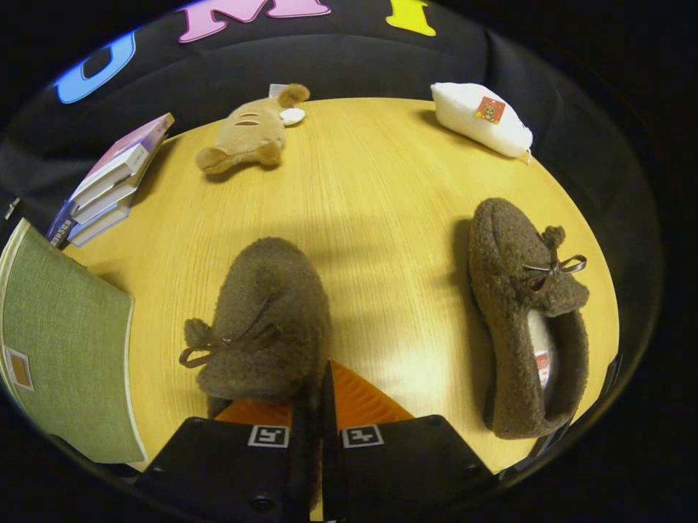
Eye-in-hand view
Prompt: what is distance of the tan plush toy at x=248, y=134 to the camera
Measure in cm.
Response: 24.4 cm.

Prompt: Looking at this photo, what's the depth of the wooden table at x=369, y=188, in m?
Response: 0.261 m.

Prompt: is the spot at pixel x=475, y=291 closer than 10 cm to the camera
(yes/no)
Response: No.

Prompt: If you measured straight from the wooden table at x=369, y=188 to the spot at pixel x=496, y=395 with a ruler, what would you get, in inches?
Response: 10.5 in.

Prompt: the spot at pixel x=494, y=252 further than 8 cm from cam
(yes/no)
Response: Yes.

